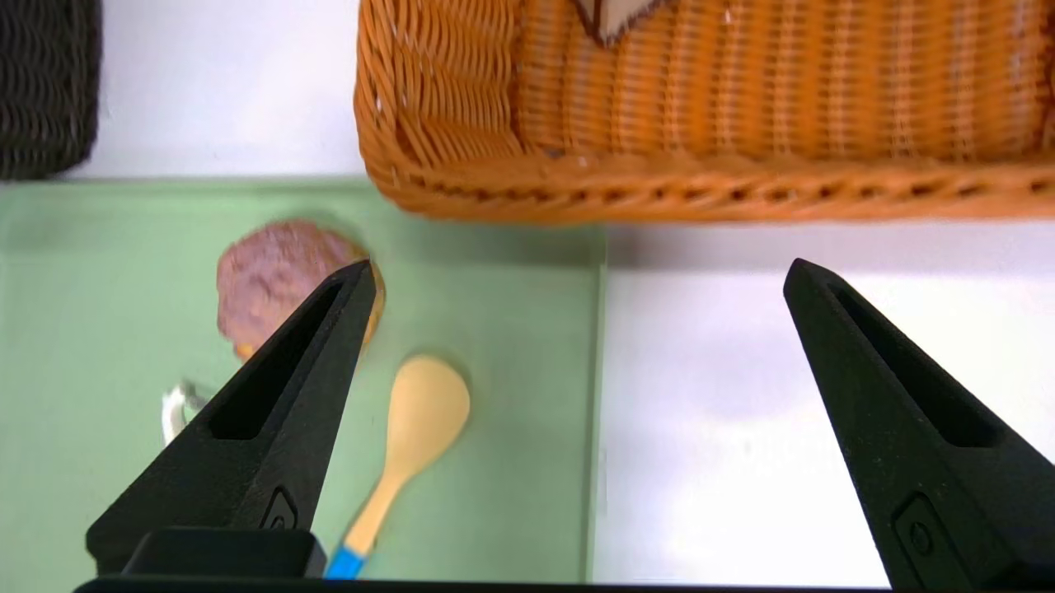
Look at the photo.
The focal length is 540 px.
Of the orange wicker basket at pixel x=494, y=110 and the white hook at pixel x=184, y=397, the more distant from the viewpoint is the white hook.
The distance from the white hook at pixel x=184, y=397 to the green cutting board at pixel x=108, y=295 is 3 inches.
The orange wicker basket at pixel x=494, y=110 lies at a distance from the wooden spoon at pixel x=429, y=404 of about 6 inches.
